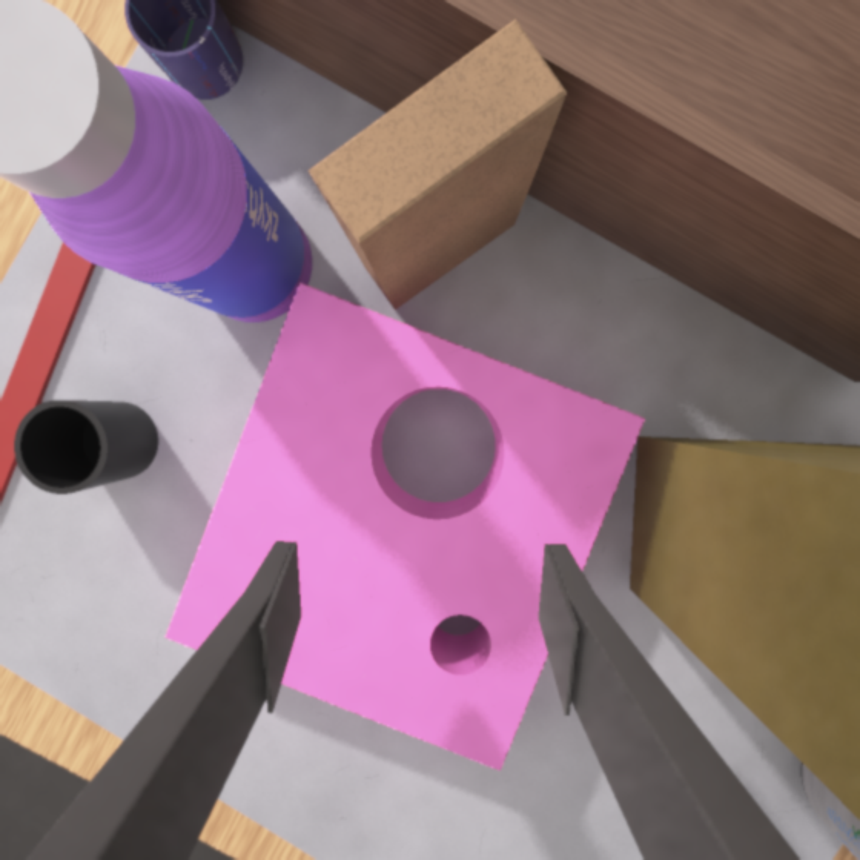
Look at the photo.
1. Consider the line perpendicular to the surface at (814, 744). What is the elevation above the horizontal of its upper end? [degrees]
0 deg.
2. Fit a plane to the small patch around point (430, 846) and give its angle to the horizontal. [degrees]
0 deg.
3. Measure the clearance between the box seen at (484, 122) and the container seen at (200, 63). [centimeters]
8.4 centimeters.
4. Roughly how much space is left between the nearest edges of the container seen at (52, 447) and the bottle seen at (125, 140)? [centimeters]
4.8 centimeters.
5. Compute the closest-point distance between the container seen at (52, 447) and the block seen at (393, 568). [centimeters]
3.8 centimeters.
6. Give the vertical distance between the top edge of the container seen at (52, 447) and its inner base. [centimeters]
3.6 centimeters.
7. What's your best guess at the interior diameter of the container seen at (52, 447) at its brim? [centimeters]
2.7 centimeters.
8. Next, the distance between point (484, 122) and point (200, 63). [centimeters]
13.5 centimeters.
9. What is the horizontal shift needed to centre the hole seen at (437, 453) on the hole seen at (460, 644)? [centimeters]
6.4 centimeters.
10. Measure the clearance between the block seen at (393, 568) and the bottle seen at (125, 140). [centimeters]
0.7 centimeters.
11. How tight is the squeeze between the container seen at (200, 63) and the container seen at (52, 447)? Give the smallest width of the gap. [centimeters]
11.8 centimeters.
